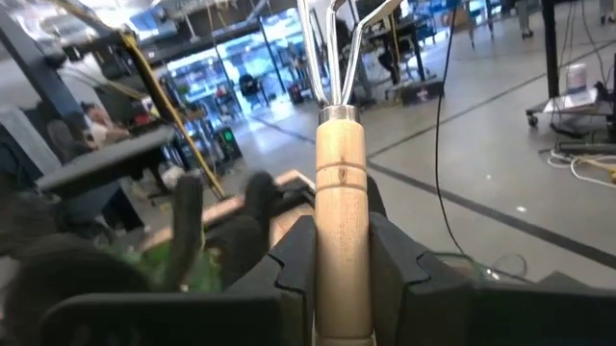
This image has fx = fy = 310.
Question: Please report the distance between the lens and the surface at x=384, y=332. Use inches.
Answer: From the lens, the surface at x=384, y=332 is about 3.0 inches away.

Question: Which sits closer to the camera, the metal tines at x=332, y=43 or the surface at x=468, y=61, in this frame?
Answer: For the metal tines at x=332, y=43 versus the surface at x=468, y=61, closer to the camera is the metal tines at x=332, y=43.

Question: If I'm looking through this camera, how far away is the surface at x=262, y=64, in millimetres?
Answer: The distance between the lens and the surface at x=262, y=64 is 5703 millimetres.

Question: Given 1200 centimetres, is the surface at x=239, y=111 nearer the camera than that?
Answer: Yes.

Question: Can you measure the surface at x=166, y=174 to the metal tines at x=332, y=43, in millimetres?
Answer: The surface at x=166, y=174 and the metal tines at x=332, y=43 sit about 3980 millimetres from each other.

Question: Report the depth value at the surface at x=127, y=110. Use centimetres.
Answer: The camera is separated from the surface at x=127, y=110 by 341.1 centimetres.

